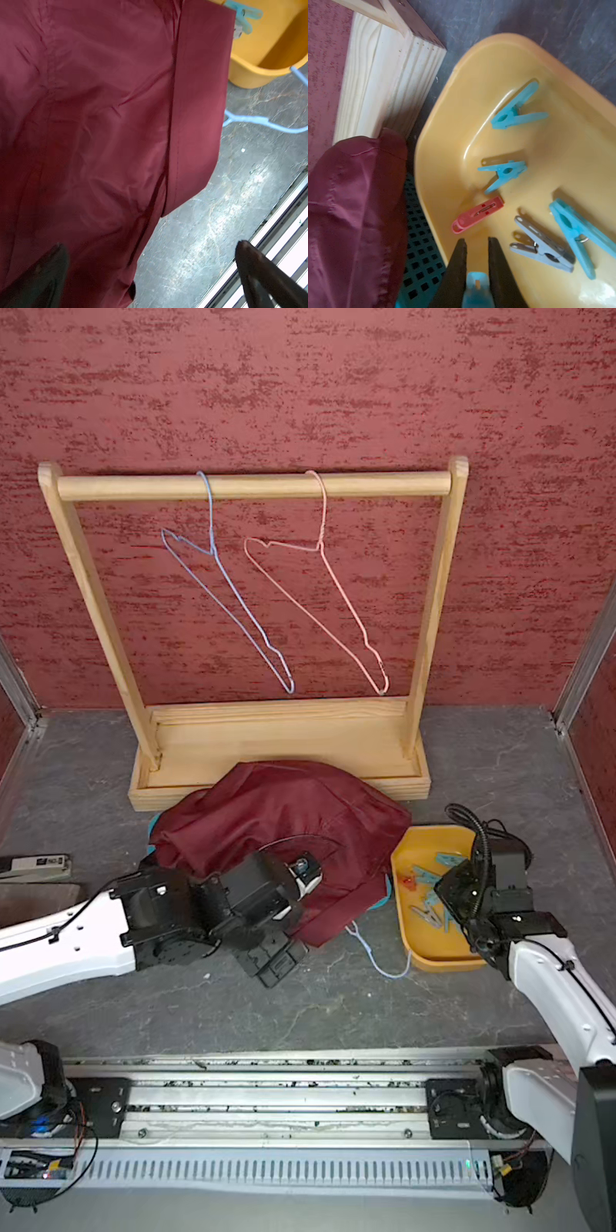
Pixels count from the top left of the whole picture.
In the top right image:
[request] Looking at this frame, how far are the fingertips from the clothespin near (476, 289)?
[reply] 26 millimetres.
